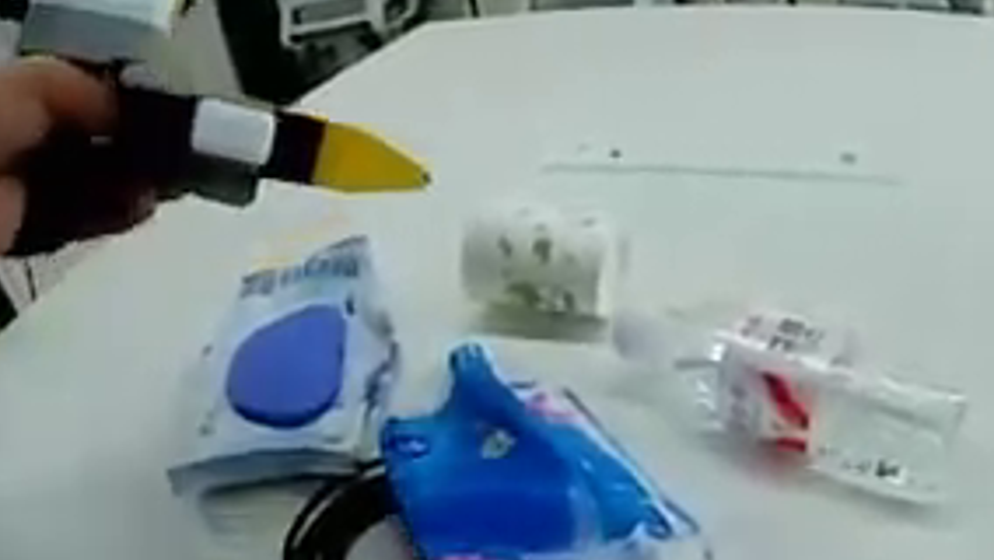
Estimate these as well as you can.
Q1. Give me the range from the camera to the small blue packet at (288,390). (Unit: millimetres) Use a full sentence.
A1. From the lens, the small blue packet at (288,390) is about 396 millimetres away.

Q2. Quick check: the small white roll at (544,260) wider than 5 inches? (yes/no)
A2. no

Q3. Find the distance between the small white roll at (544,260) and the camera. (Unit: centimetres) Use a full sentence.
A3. In camera coordinates, the small white roll at (544,260) has a depth of 40.3 centimetres.

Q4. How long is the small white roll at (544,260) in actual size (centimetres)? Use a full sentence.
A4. A ruler laid along the small white roll at (544,260) would read about 9.0 centimetres.

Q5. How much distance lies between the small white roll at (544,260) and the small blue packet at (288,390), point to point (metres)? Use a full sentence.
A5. From the small white roll at (544,260) to the small blue packet at (288,390) it is 0.159 metres.

